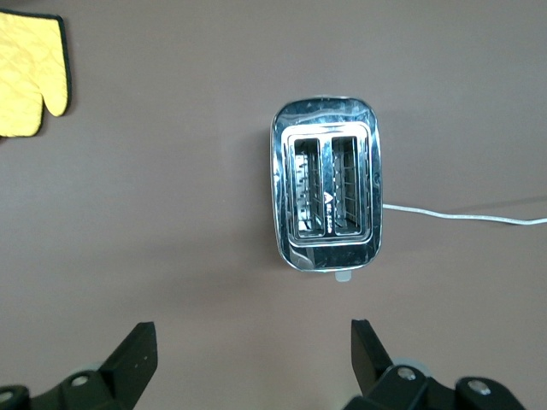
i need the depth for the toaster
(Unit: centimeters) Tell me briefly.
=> Its depth is about 46.1 cm.
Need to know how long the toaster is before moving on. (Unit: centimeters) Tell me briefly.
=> It comes to about 24.8 cm.
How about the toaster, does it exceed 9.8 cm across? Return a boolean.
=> True
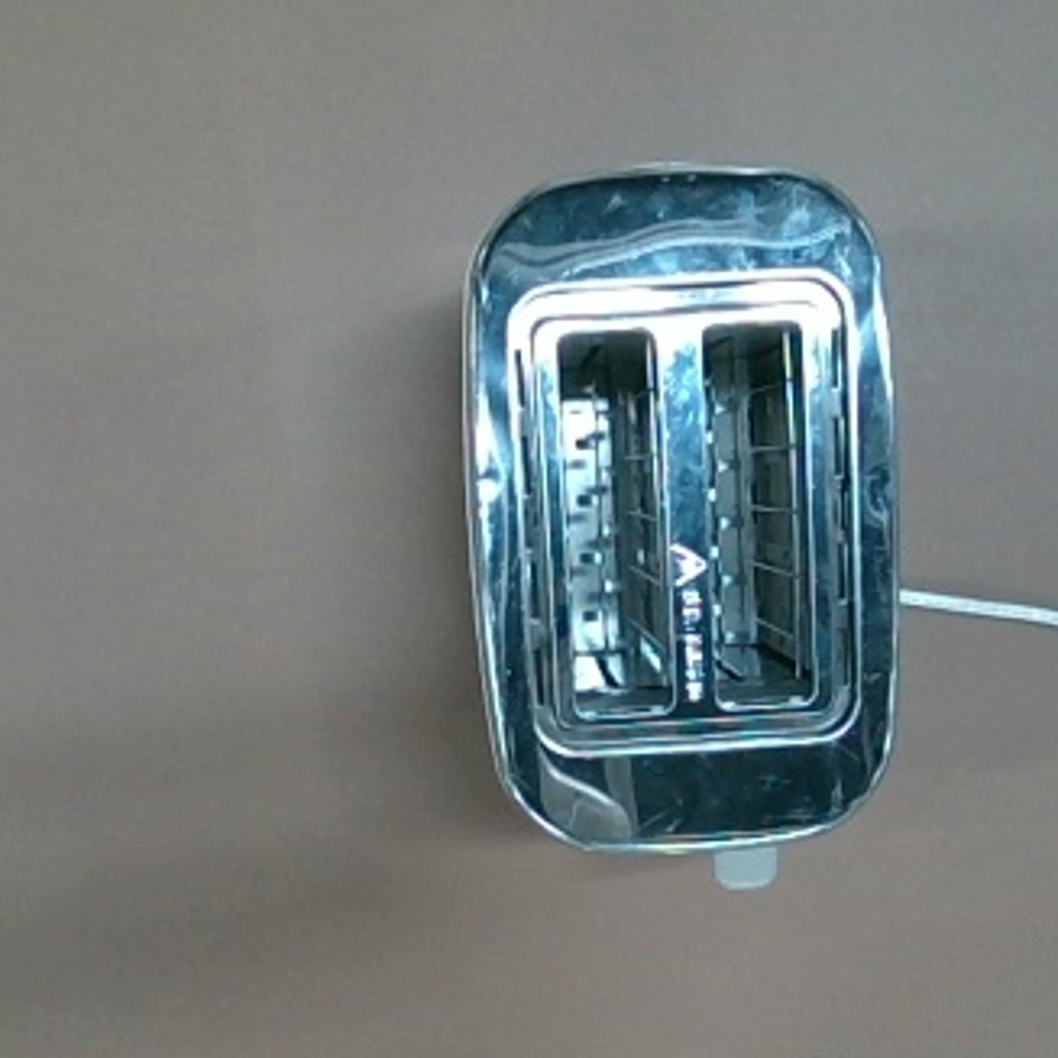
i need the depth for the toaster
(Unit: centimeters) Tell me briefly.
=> Its depth is about 44.7 cm.
